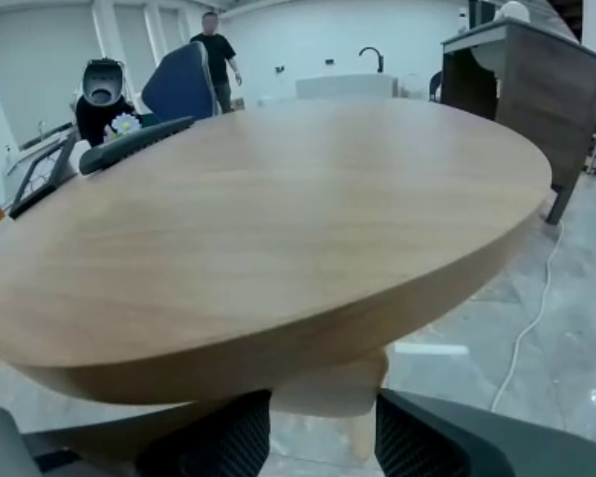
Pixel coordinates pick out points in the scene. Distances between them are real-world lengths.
From point 506,355, how far is point 526,280? Answer in a sentence. The distance from point 506,355 to point 526,280 is 0.309 m.
the depth at point 500,367? Answer in a sentence. The distance from the camera to point 500,367 comes out to 0.333 m.
farther from camera: point 506,355 than point 526,280? Answer yes or no. no
Seen from the camera, which is farther off, point 335,66 or point 460,318? Answer in a sentence. Of point 335,66 and point 460,318, the more remote from the camera is point 335,66.
Let me know the depth of point 318,66. Answer in a sentence. Along the camera's viewing axis, point 318,66 is 4.443 m out.
